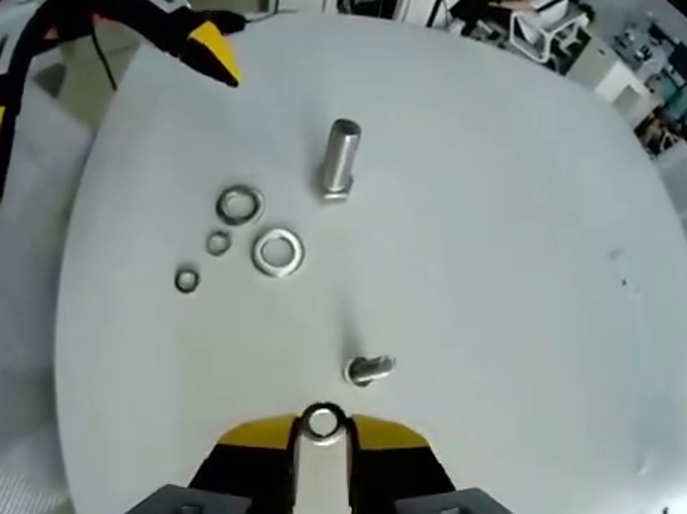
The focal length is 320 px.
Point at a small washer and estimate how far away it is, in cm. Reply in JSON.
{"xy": [279, 234], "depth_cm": 22.1}
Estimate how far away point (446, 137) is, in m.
0.28
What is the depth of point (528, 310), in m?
0.22
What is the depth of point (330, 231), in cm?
22.6
